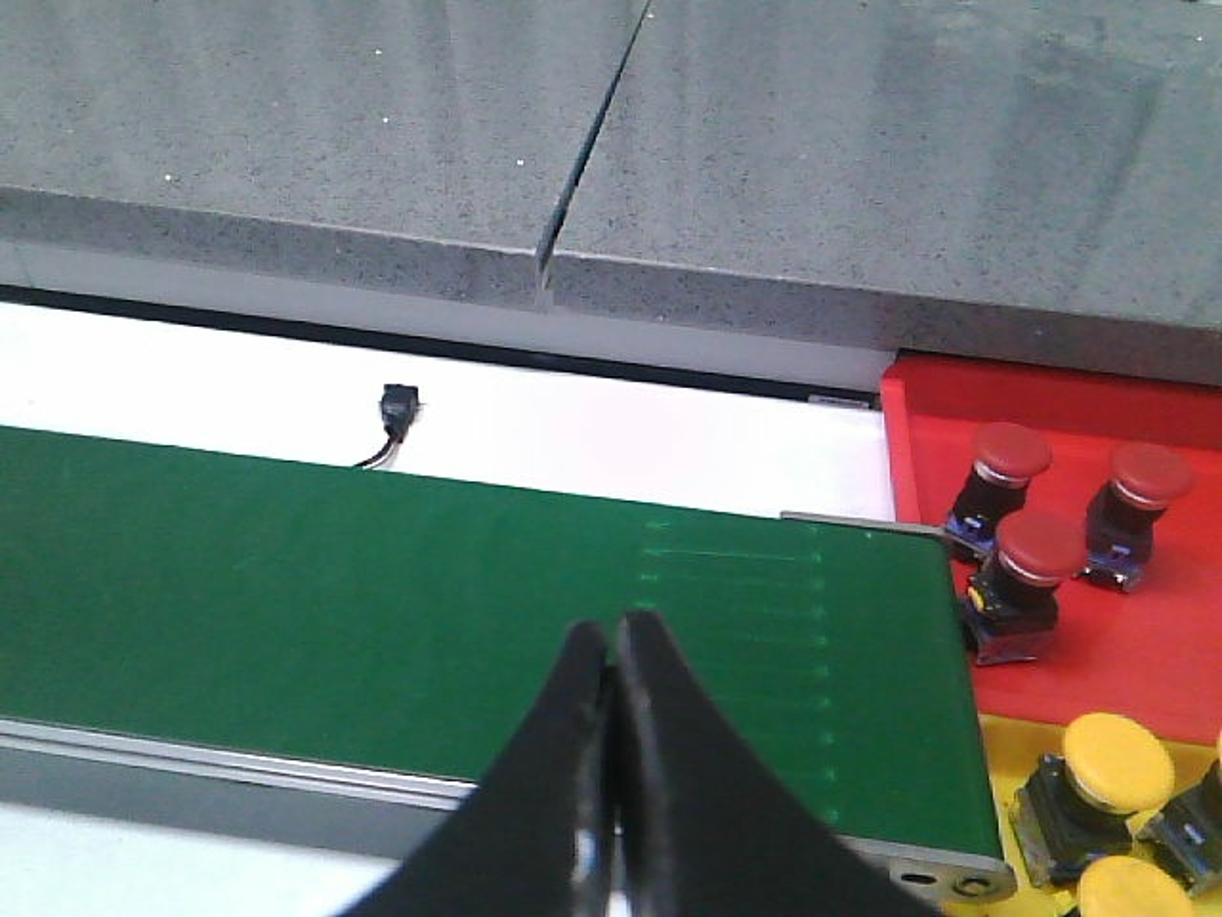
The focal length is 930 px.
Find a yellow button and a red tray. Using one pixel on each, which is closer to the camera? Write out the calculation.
Yellow button: at (1121, 765), depth ≈ 33.8 cm
Red tray: at (1138, 654), depth ≈ 46.1 cm
Depths: 33.8 < 46.1
Closer: yellow button
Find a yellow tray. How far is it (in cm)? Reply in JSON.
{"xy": [1016, 744], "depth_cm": 40.6}
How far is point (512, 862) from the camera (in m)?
0.066
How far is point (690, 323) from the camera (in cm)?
57.2
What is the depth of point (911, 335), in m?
0.549
